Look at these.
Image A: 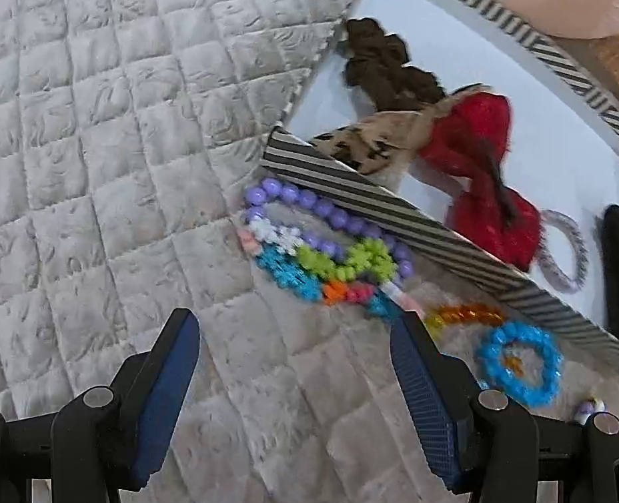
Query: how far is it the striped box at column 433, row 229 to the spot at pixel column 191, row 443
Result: 5.5 inches
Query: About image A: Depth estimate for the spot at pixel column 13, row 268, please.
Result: 5.8 inches
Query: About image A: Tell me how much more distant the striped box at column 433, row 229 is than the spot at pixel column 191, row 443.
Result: 1.2 inches
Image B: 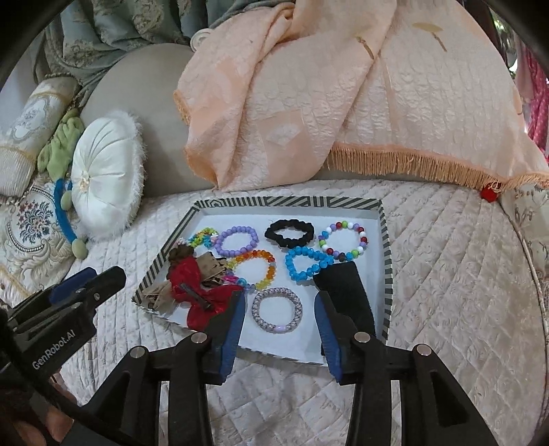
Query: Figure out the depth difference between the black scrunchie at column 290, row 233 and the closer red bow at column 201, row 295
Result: 2.9 inches
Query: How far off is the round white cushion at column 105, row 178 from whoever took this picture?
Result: 15.3 inches
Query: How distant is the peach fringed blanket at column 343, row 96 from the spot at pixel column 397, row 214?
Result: 8.1 inches
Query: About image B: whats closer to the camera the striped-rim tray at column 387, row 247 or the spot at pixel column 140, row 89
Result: the striped-rim tray at column 387, row 247
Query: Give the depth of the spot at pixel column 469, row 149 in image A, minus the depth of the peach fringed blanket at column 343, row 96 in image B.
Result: -2.2 inches
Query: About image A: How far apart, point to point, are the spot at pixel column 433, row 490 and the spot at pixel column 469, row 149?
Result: 7.1 inches
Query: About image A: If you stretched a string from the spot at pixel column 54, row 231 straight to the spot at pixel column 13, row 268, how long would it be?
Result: 1.0 inches
